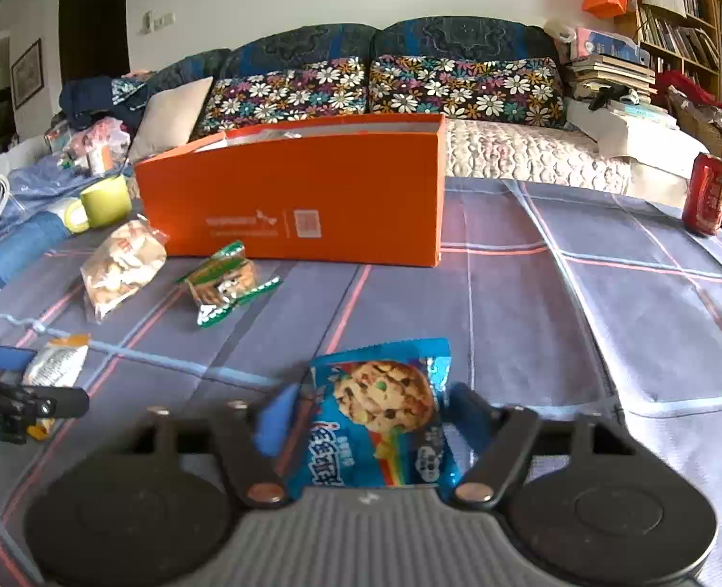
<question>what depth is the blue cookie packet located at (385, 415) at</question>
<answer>11.1 cm.</answer>
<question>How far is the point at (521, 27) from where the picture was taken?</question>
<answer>111.6 cm.</answer>
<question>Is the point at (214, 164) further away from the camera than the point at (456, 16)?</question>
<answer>No.</answer>
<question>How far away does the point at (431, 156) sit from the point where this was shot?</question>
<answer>22.1 cm.</answer>
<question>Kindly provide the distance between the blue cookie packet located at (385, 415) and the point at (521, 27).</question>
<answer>172.1 cm.</answer>
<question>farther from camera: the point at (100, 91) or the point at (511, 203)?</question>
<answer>The point at (100, 91).</answer>
